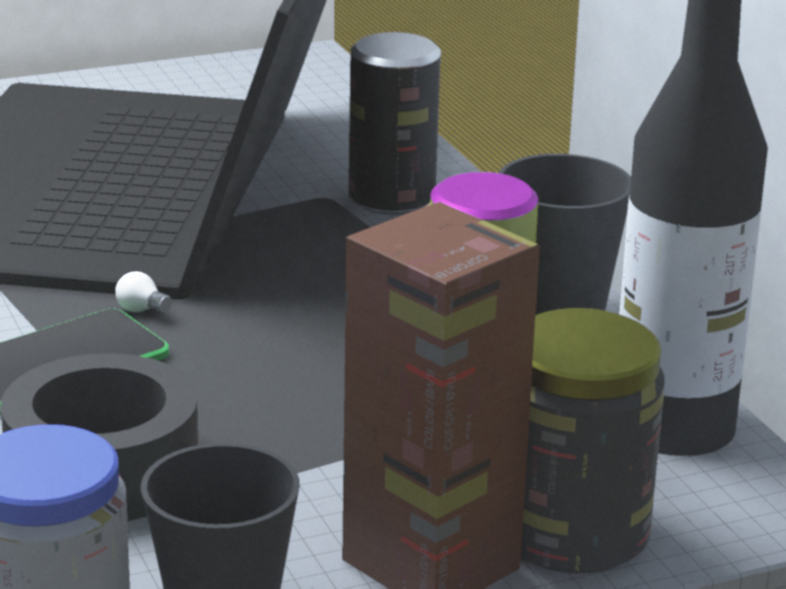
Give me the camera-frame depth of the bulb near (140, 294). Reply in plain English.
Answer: 134 cm or so.
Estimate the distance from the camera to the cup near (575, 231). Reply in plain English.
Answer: 129 cm.
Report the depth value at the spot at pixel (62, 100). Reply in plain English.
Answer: Roughly 167 cm.
